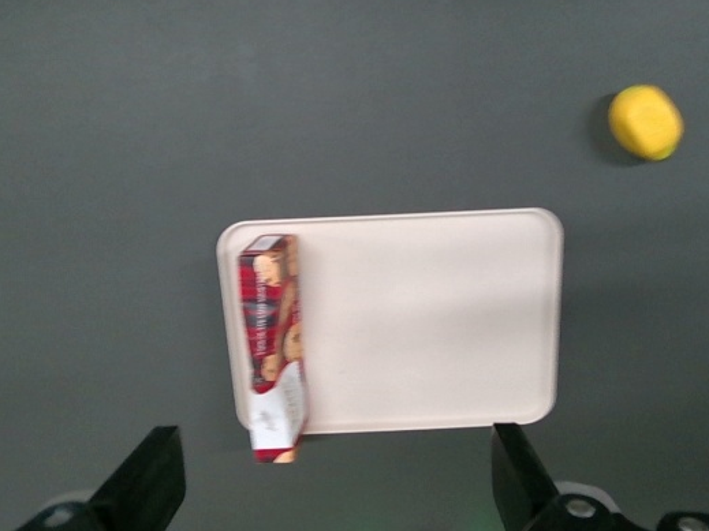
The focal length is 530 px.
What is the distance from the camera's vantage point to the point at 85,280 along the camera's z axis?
0.611 metres

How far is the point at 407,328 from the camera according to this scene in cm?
61.3

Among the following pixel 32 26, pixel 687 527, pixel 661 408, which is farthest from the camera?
pixel 661 408

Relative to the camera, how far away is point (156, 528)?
13.3 centimetres

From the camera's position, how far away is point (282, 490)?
67.9 cm

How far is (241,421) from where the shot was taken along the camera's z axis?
0.654 meters

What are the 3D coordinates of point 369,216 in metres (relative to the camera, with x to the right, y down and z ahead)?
(0.017, -0.054, 0.580)

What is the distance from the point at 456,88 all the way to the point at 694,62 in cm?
24.6

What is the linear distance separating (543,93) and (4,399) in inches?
28.18

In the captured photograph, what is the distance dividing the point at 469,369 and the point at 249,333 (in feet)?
0.870

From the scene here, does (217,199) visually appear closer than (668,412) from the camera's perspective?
Yes

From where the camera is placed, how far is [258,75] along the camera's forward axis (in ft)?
1.792

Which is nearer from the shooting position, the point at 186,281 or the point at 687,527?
the point at 687,527

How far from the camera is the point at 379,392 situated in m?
0.637

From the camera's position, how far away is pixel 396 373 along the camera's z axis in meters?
0.629

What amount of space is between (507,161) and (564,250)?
12.1 cm

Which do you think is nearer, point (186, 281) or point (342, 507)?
point (186, 281)

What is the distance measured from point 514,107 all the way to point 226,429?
50.3 cm

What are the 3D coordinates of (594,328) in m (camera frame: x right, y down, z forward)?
(0.280, 0.073, 0.606)

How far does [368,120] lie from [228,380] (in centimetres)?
34.3

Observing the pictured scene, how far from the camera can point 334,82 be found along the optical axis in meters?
0.546

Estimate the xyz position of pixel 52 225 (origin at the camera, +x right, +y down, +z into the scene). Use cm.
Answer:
(-33.4, -4.4, 59.5)

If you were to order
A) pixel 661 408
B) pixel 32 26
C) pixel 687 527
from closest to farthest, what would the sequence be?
pixel 687 527 < pixel 32 26 < pixel 661 408
